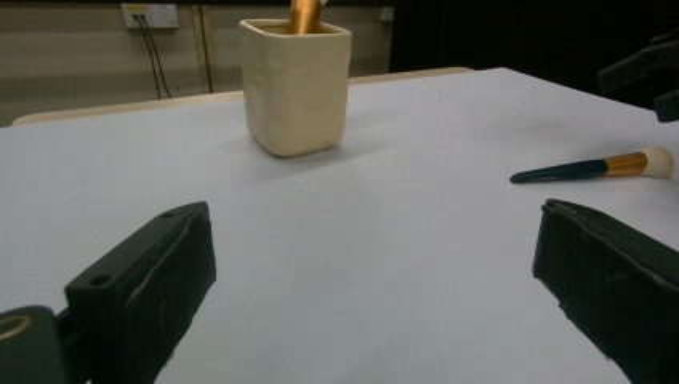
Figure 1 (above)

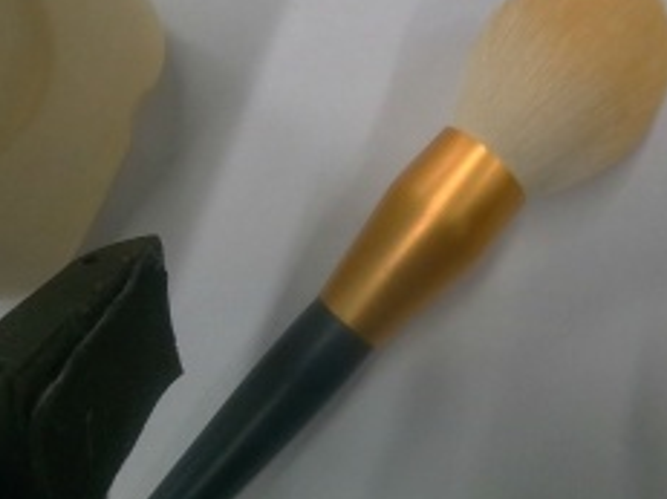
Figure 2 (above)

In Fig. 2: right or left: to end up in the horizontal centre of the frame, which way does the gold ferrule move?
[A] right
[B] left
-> B
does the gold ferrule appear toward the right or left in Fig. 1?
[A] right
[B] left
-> A
